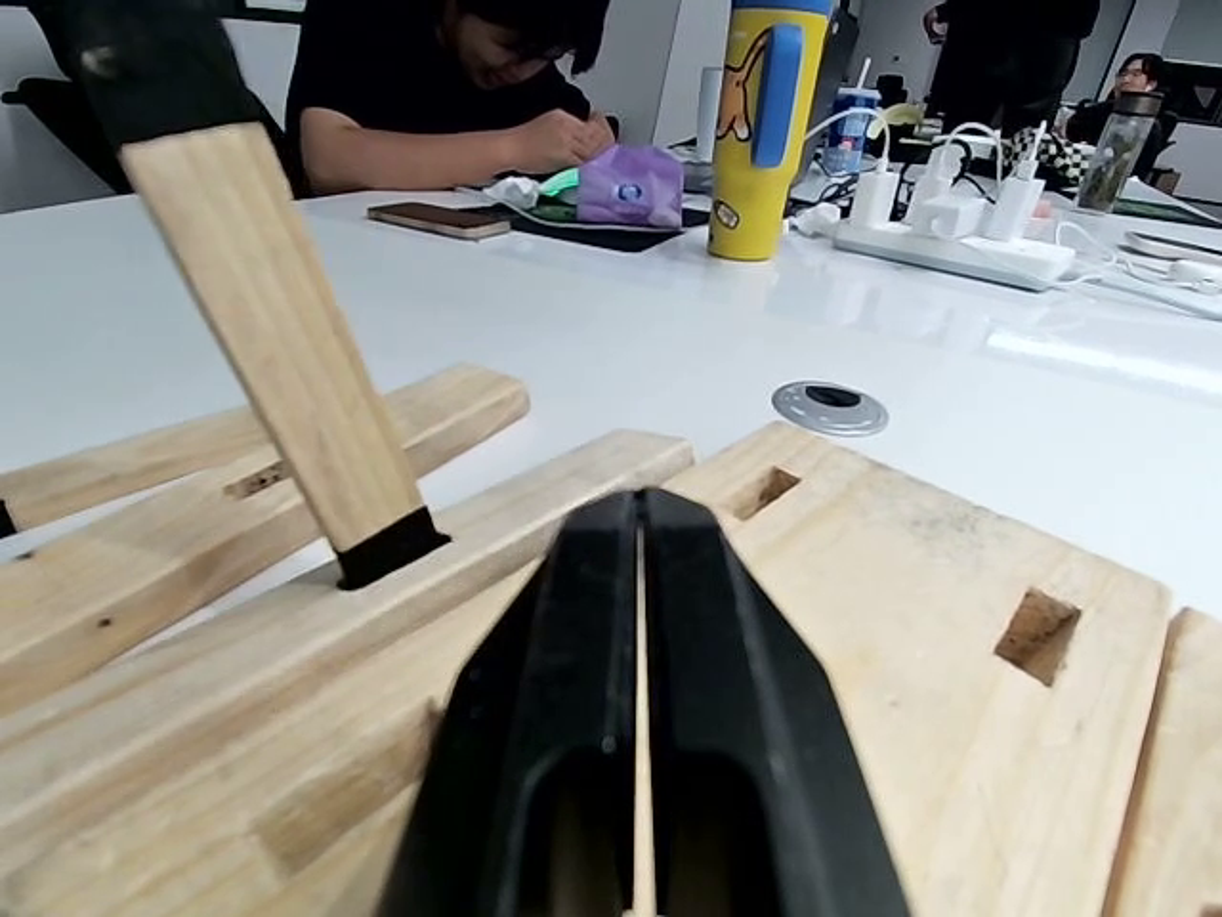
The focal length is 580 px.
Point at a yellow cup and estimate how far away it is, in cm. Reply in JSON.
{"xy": [774, 48], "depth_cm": 44.7}
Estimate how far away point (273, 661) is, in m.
0.13
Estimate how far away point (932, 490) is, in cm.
20.0
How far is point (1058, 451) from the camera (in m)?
0.28
